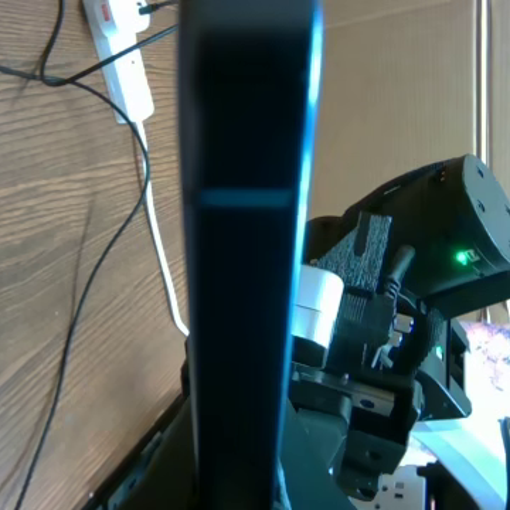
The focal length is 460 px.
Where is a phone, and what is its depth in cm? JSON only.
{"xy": [245, 213], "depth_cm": 4.5}
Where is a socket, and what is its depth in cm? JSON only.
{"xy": [118, 29], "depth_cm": 52.6}
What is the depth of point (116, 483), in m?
0.580
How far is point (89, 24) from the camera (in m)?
0.549
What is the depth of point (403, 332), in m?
0.242
